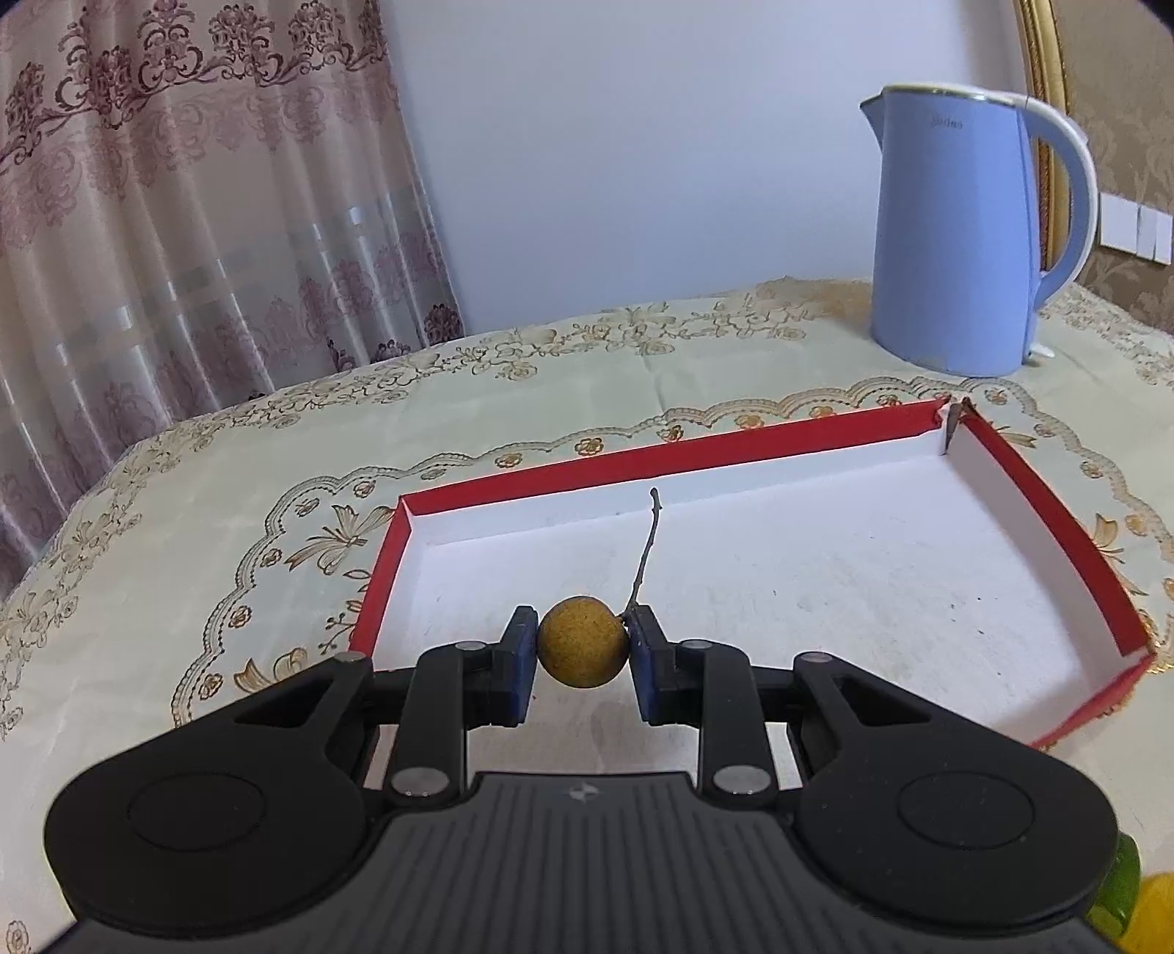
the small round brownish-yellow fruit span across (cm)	2
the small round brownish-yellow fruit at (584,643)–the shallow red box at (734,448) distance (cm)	17
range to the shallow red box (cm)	27
